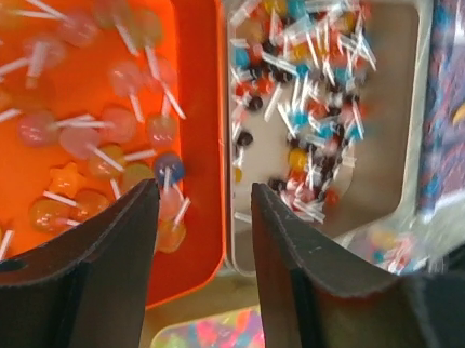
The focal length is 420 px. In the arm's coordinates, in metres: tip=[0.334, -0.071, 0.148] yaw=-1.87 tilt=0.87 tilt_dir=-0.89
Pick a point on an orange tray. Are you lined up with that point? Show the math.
Orange tray: at (12, 170)
Spot straight below the gripper: (93, 132)
Gap right in the image ≈ -0.047 m
Gap up in the image ≈ -0.018 m
Image right, in the arm's axes = (cos(yaw), sin(yaw)) = (cos(-1.87), sin(-1.87)) = (-0.295, -0.956)
Image up, in the arm's axes = (-sin(yaw), cos(yaw)) = (0.956, -0.295)
Move = gap right × image right + gap up × image up = -0.047 × (-0.295, -0.956) + (-0.018) × (0.956, -0.295) = (-0.003, 0.050) m
Goal = tip + move = (0.334, -0.071) + (-0.003, 0.050) = (0.331, -0.021) m
Length of the move = √((-0.003)² + 0.050²) = 0.050 m
Lined up (within 0.02 m)? 0.050 ≥ 0.02, so no
